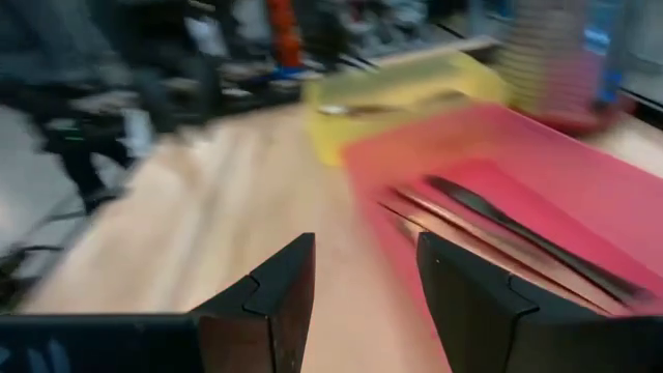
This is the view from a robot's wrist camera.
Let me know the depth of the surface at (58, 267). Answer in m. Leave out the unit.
0.379
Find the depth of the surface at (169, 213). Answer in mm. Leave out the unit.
429
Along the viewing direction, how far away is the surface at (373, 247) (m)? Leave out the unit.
0.320
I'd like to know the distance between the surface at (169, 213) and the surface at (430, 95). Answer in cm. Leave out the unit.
43.6
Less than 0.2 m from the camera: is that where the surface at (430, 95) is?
No
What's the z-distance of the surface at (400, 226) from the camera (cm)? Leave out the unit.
33.5
